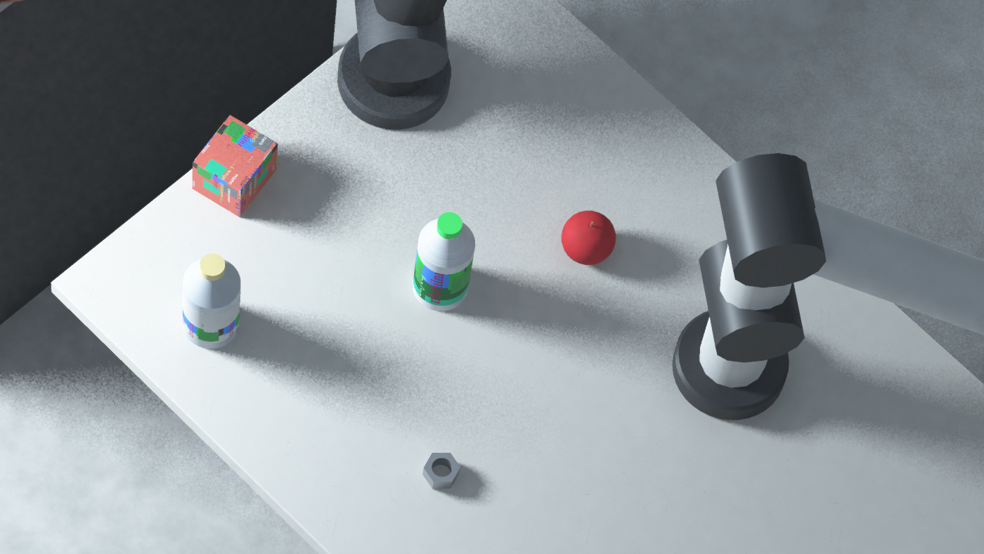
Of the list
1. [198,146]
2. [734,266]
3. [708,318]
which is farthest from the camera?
[198,146]

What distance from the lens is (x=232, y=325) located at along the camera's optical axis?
4.476 m

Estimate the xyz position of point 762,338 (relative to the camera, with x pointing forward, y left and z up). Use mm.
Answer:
(4339, -318, -72)

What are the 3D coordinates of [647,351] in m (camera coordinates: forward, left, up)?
(4.550, -0.192, -0.091)

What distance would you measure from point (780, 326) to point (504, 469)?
395mm

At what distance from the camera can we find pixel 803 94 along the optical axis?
5.498m

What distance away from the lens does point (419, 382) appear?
14.782 ft

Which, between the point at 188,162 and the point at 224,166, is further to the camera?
the point at 188,162

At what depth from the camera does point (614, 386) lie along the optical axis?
14.845ft

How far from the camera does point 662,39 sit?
552.2cm

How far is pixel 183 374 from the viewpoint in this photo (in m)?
4.485

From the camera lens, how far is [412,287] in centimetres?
455.9

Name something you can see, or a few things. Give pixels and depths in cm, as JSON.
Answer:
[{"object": "box", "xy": [234, 166], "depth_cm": 454.1}]

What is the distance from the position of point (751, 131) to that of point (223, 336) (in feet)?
4.084

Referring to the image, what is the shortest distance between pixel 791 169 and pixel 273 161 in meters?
0.737

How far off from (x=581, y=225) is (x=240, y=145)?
433 mm

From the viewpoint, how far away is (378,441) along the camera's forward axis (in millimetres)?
4466

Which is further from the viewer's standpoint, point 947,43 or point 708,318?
point 947,43
